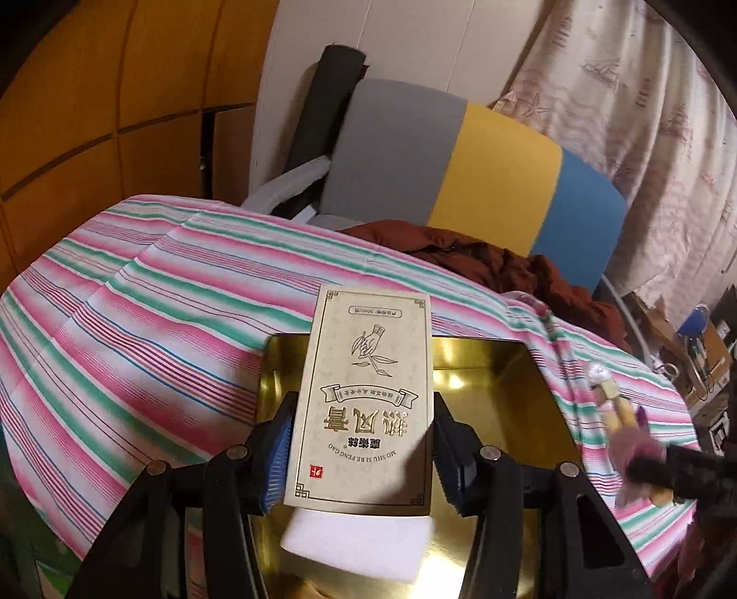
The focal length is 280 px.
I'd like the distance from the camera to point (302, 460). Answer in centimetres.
It's roughly 8.9 centimetres from the lens.

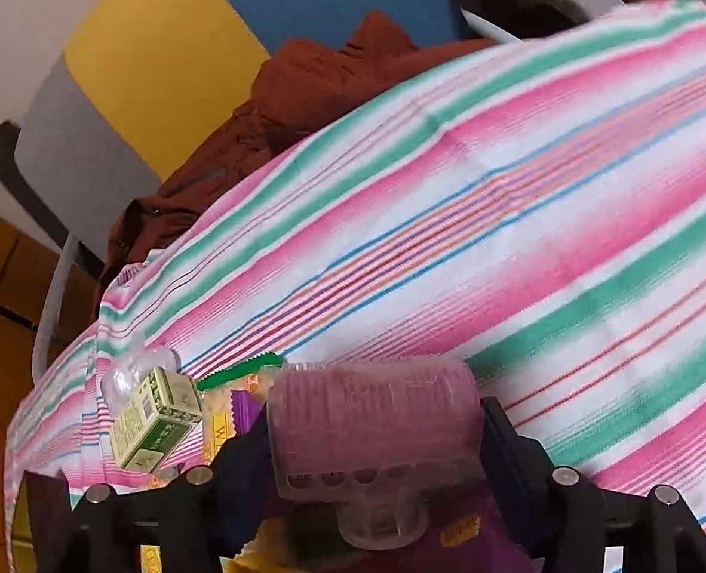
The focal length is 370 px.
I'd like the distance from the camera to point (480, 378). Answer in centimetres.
It's roughly 13.2 centimetres from the lens.

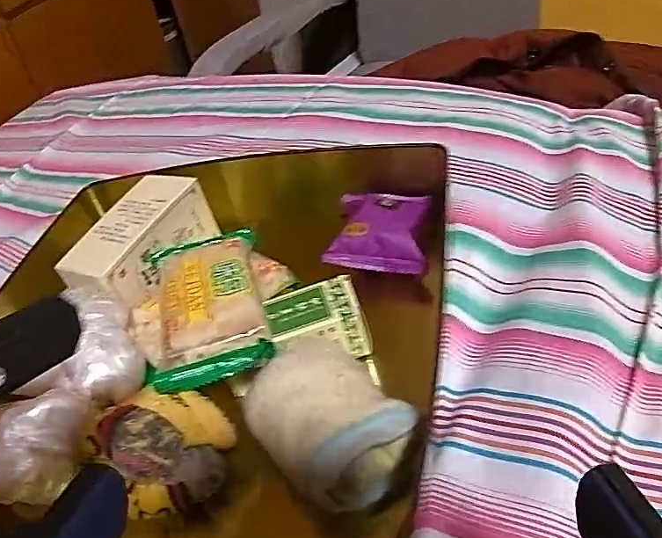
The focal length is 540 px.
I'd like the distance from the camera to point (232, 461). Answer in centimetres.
It's roughly 23.9 centimetres from the lens.

